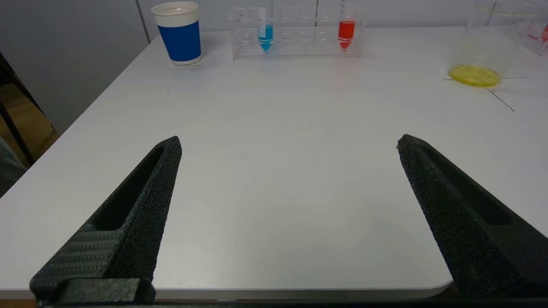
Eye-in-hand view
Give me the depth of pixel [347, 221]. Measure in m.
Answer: around 0.256 m
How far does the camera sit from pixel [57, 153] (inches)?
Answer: around 13.5 in
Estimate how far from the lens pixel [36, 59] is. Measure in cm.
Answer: around 76.7 cm
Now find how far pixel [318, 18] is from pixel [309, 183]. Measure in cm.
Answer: around 50.2 cm
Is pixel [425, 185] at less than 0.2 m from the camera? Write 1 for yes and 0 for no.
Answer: 1
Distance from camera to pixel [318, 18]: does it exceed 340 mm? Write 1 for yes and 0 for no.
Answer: 1
